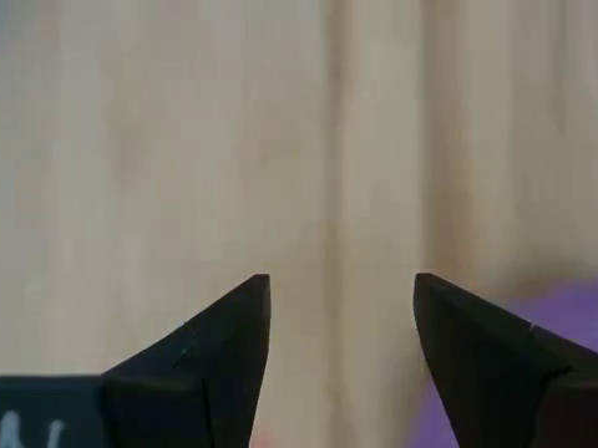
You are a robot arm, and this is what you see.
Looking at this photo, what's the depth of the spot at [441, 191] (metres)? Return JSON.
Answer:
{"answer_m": 0.207}
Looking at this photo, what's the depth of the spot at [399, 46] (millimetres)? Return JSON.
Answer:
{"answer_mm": 210}
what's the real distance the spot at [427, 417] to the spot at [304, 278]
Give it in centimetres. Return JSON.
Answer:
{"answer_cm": 9.5}
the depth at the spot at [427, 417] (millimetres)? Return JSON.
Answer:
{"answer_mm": 202}
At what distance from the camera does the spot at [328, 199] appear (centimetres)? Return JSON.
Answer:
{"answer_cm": 20.6}
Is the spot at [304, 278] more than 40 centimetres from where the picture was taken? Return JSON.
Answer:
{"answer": false}
